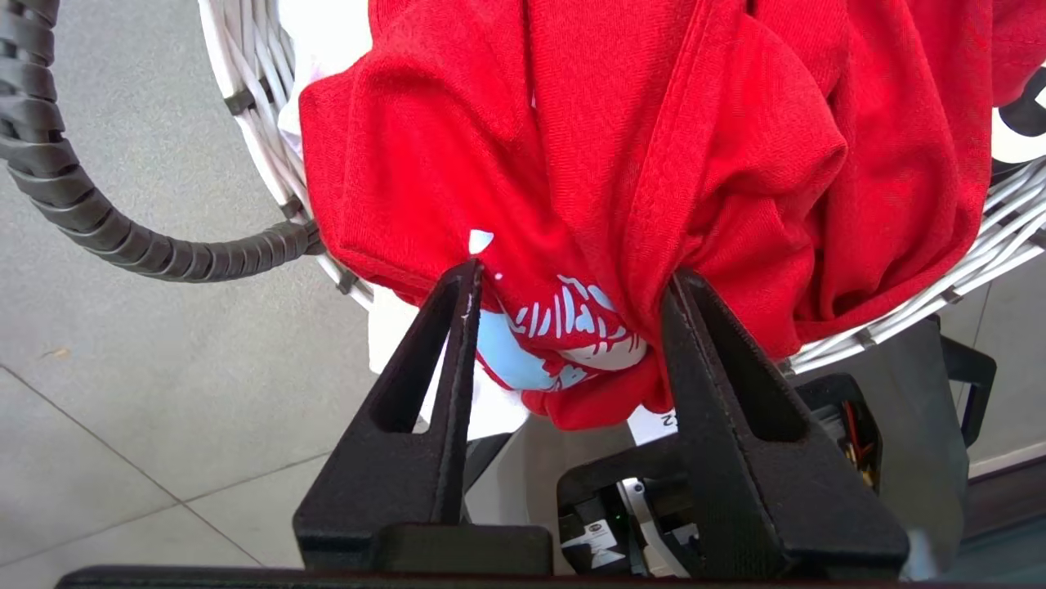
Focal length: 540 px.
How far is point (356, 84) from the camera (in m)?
0.135
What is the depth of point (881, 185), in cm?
15.4
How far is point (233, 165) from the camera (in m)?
0.497
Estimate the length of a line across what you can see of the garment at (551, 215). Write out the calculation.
Actual size ≈ 19.8 cm
Endpoints: (314, 215), (981, 215)
Apparent size = 981 - 314 = 667 px
